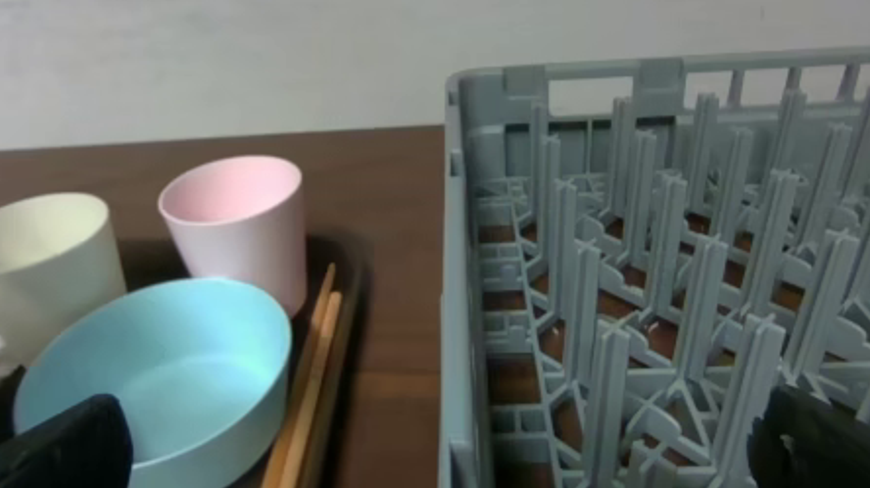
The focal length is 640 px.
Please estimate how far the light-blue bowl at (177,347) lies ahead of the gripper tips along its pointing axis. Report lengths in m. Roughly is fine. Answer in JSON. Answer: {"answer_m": 0.20}
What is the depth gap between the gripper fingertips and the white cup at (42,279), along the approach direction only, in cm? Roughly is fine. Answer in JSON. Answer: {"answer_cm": 19}
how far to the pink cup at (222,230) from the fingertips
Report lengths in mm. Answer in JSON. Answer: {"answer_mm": 247}
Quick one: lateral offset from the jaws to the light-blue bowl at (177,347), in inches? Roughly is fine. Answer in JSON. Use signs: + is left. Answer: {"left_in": 5}
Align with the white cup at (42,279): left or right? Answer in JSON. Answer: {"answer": "left"}
